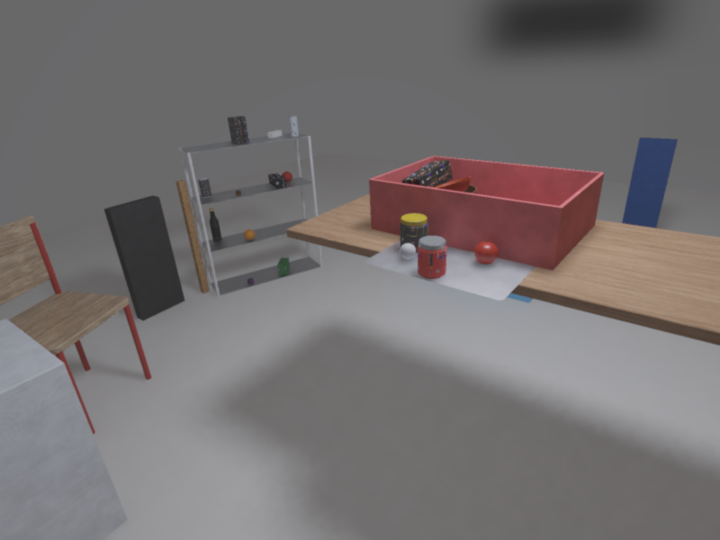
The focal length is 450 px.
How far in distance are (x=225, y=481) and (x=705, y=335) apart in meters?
1.59

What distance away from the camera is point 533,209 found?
1.15 m

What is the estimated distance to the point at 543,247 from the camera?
1.17 metres

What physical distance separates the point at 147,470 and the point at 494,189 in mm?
1708

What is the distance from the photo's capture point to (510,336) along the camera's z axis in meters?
2.48

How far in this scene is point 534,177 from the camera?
1513 mm

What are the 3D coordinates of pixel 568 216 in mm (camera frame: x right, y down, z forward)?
(539, -139, 1172)

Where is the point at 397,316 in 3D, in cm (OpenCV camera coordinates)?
(22.5, 27.9, 272.4)

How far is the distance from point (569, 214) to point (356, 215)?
74.5 cm

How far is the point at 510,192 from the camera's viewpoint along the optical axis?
158.2 cm

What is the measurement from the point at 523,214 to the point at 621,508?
1.11 meters

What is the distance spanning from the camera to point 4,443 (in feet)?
4.00

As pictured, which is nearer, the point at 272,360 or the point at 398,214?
the point at 398,214

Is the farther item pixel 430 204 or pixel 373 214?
pixel 373 214

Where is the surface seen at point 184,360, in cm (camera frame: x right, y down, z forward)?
(-93.9, 48.5, 243.0)

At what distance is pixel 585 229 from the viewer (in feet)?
4.47

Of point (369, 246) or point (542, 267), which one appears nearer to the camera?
point (542, 267)

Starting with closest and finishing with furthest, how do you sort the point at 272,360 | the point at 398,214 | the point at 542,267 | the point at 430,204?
the point at 542,267, the point at 430,204, the point at 398,214, the point at 272,360

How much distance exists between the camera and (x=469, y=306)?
278.5 centimetres

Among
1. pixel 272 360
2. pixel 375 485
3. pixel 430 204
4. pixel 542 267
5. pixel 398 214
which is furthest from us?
pixel 272 360

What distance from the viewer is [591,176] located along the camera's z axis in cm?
140.0

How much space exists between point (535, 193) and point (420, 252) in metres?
0.62

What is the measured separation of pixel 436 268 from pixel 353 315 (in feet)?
5.41
